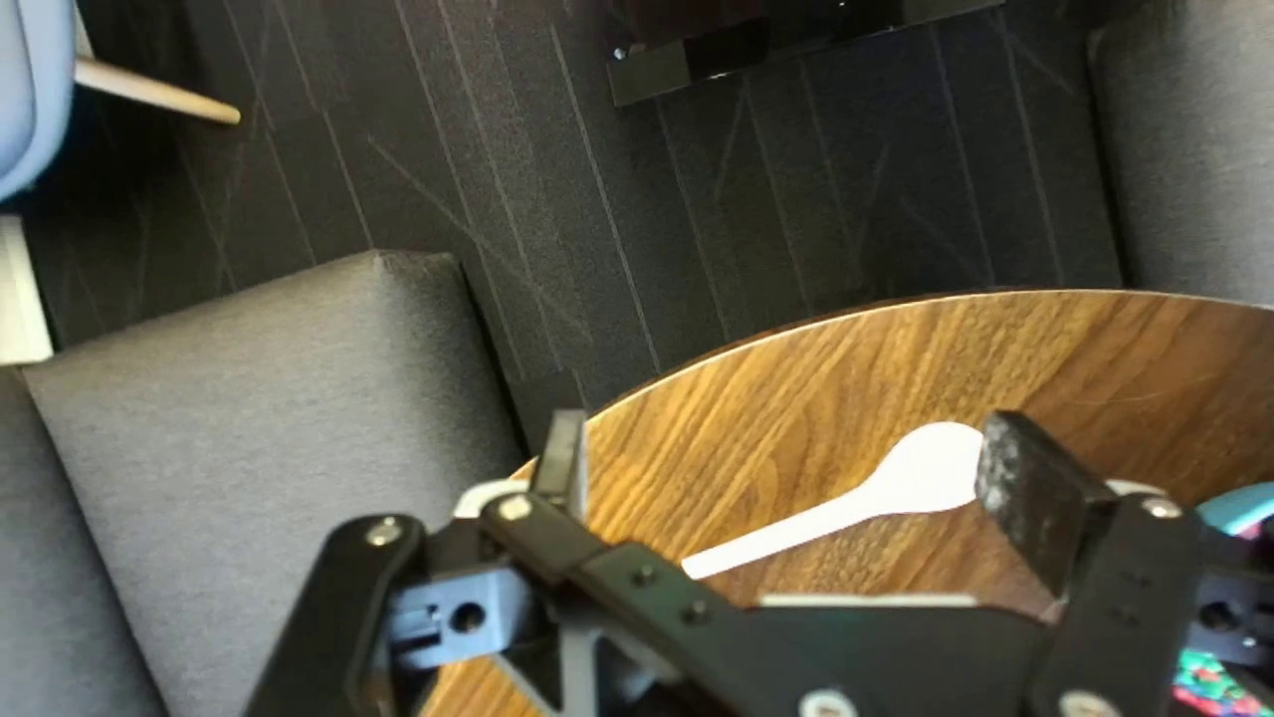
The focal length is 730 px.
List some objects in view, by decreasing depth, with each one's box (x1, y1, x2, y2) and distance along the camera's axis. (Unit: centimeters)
gray armchair: [0, 252, 525, 717], 118.5 cm
light blue chair: [0, 0, 240, 201], 110.1 cm
gray armchair: [1091, 0, 1274, 306], 97.4 cm
white plastic spoon: [681, 422, 982, 579], 31.6 cm

